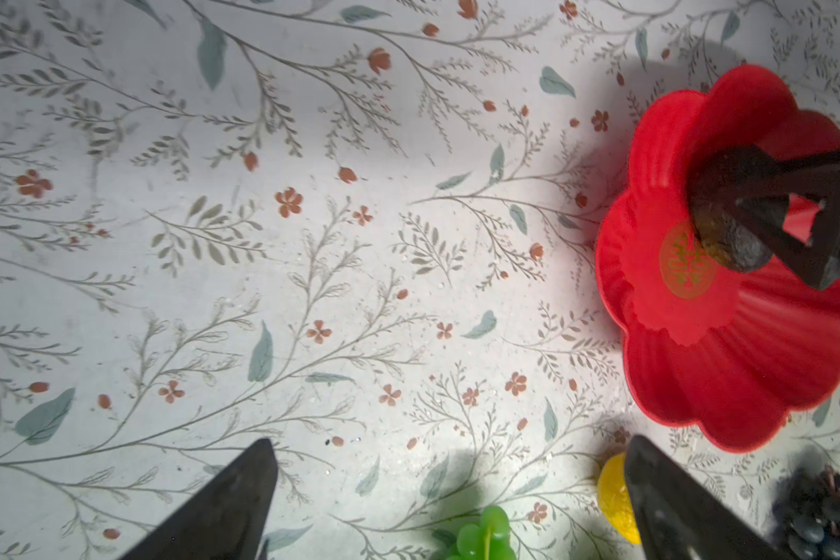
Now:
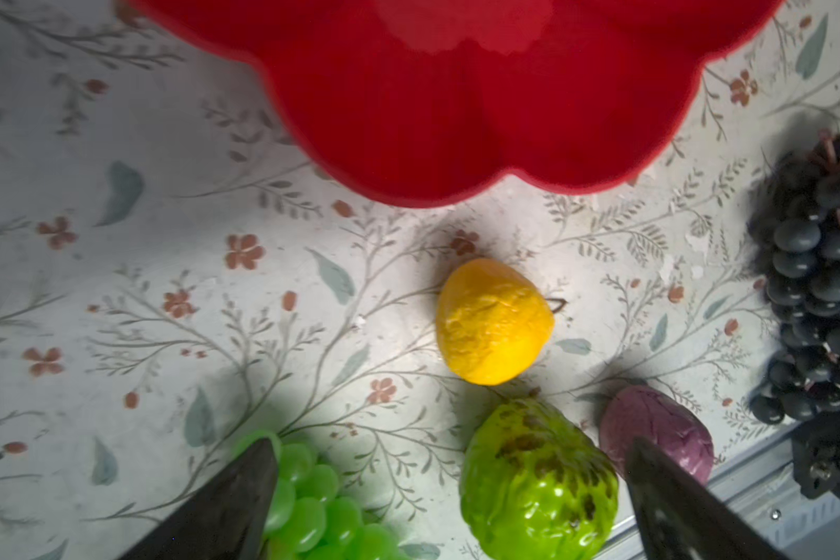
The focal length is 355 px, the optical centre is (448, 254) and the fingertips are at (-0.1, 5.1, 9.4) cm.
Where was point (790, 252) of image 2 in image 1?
[803, 539]
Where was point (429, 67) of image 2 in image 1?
[645, 336]
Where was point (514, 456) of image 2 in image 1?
out of view
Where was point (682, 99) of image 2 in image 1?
[775, 422]
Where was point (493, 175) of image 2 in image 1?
[687, 419]
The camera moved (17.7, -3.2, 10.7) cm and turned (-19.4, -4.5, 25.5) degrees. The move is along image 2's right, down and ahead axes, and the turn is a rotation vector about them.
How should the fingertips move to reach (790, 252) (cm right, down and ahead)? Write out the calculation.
Match in image 1: (803, 539)
Lens distortion: small
Without the rotation = (803, 539) rotated by (19.4, 4.5, -25.5) degrees = (876, 231)
Parallax in x = 876 - 790 = 86 px
Pixels from centre = 876 - 448 = 428 px
Depth = (focal length * move right - pixels from centre * move ahead) / parallax = (355 * 17.7 - 428 * 10.7) / 86 = (6283.5 - 4579.6) / 86 = 1703.9 / 86 = 19.8 cm
Right of the camera = (x - centre x) * depth / focal length = (790 - 448) * 19.8 / 355 = 19.1 cm
Down from the camera = (y - centre y) * depth / focal length = (252 - 254) * 19.8 / 355 = -0.1 cm
From the fingertips = (right, down, depth) - fingertips = (19.1, -0.1, 19.8) - (-0.1, 5.1, 9.4) = (19.2, -5.2, 10.4) cm
Between the fingers? no
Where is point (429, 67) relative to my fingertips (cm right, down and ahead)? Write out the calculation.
Match in image 1: (645, 336)
Lens distortion: small
Without the rotation = (645, 336) rotated by (19.4, 4.5, -25.5) degrees = (678, 113)
Parallax in x = 678 - 429 = 249 px
Pixels from centre = 678 - 448 = 230 px
Depth = (focal length * move right - pixels from centre * move ahead) / parallax = (355 * 17.7 - 230 * 10.7) / 249 = (6283.5 - 2461) / 249 = 3822.5 / 249 = 15.4 cm
Right of the camera ~ -0.8 cm
Down from the camera ~ -7.5 cm
From the fingertips = (right, down, depth) - fingertips = (-0.8, -7.5, 15.4) - (-0.1, 5.1, 9.4) = (-0.7, -12.6, 6.0) cm
Between the fingers? no
